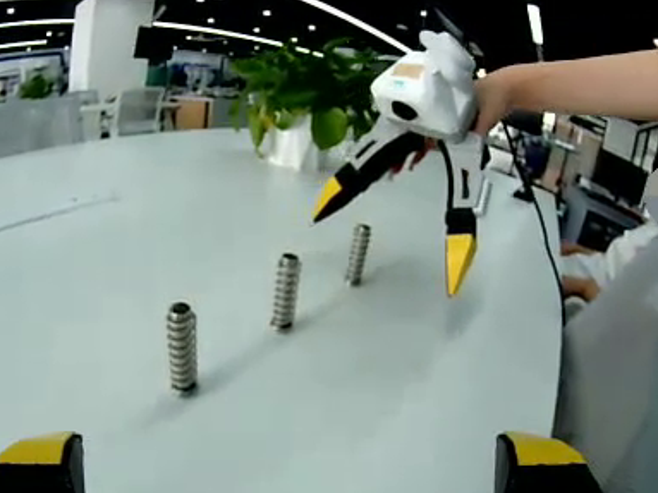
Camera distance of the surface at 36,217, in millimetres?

363 millimetres

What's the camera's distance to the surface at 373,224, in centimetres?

52.5 centimetres

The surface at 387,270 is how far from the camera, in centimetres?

38.9 centimetres

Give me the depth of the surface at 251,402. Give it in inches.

7.6 inches

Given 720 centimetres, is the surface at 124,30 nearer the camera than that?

yes

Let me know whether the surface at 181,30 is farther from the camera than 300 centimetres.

yes

